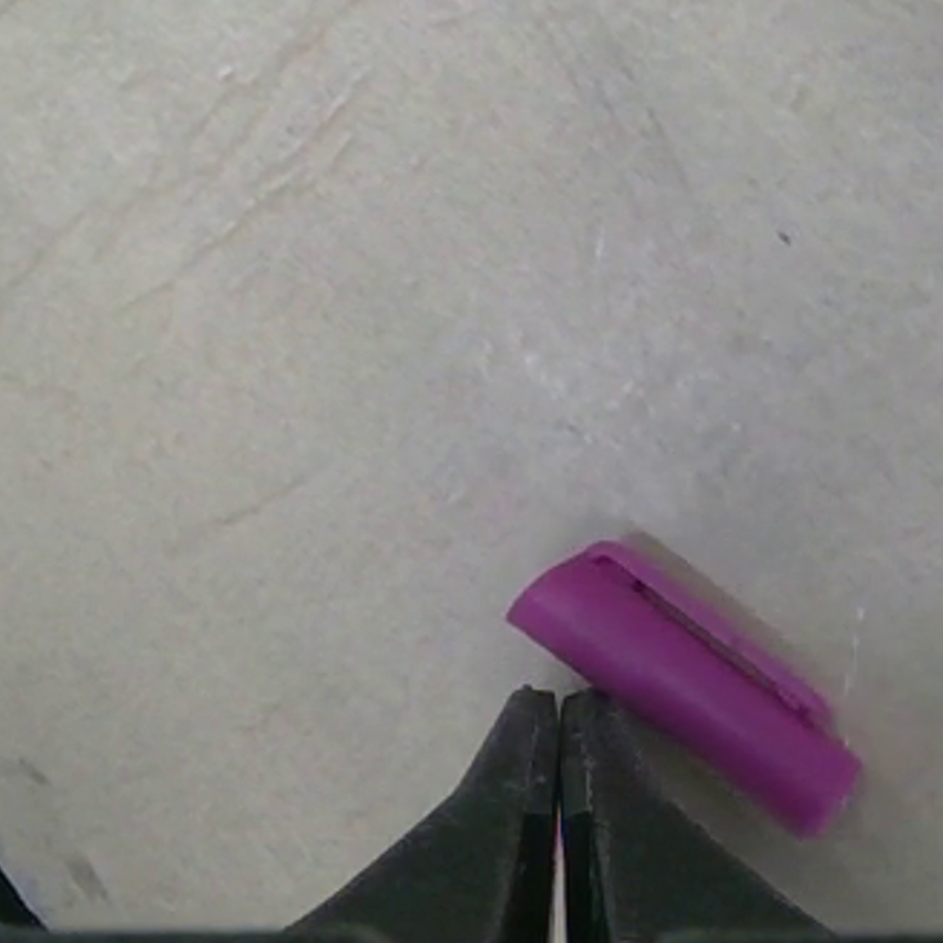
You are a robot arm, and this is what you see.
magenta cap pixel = (682, 691)
